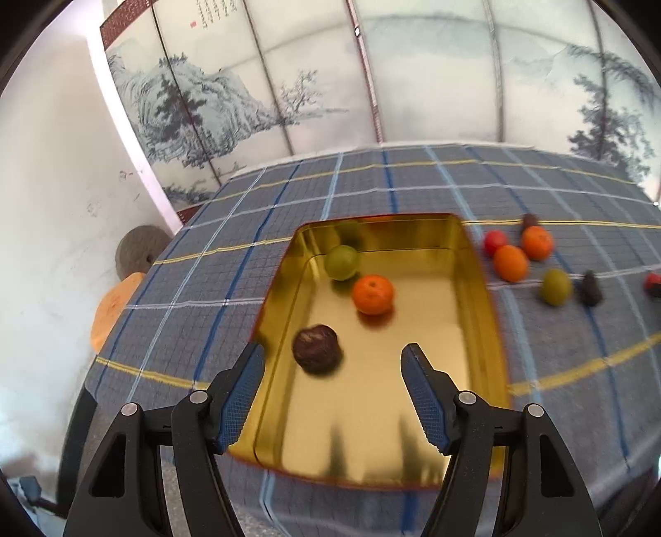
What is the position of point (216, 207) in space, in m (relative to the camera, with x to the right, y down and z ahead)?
(-0.258, -0.162, 0.515)

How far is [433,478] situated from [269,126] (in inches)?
52.86

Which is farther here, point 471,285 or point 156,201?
point 156,201

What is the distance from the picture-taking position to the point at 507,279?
0.701 ft

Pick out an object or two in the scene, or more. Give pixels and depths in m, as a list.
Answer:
- stone disc (141, 256): 1.261 m
- dark purple fruit (317, 349): 0.195 m
- gold tin (481, 289): 0.176 m
- green fruit (341, 262): 0.253 m

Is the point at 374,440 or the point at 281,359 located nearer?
the point at 374,440

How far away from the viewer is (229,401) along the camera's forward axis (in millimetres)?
74

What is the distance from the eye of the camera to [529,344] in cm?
16.8

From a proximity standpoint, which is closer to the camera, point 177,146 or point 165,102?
point 165,102

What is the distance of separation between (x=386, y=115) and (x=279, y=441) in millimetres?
992

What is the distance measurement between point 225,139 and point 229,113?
0.491 feet

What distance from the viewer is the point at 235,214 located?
1.518 ft

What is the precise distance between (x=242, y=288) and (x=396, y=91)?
0.867 m

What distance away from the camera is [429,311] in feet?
0.728

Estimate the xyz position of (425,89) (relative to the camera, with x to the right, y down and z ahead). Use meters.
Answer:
(0.336, -0.678, 0.676)

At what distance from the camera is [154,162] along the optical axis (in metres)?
1.226

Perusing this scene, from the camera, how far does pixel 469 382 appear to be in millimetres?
167

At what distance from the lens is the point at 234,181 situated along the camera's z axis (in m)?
0.621
